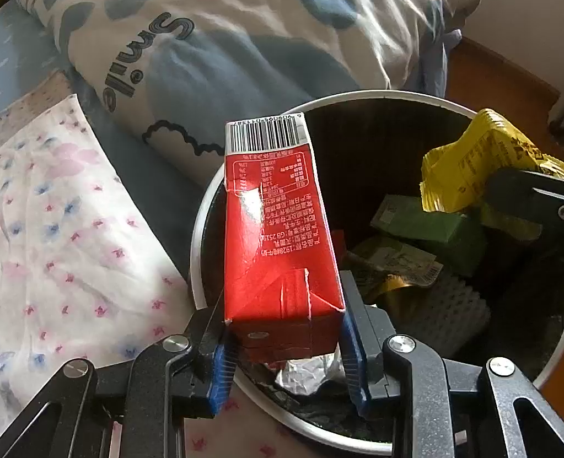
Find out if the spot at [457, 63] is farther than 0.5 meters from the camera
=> yes
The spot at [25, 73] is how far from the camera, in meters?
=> 0.524 meters
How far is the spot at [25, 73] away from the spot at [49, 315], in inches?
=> 26.6 inches
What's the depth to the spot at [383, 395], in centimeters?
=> 6.8 centimeters
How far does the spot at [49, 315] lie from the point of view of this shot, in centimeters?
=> 15.8 centimeters
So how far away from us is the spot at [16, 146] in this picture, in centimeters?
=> 24.6 centimeters
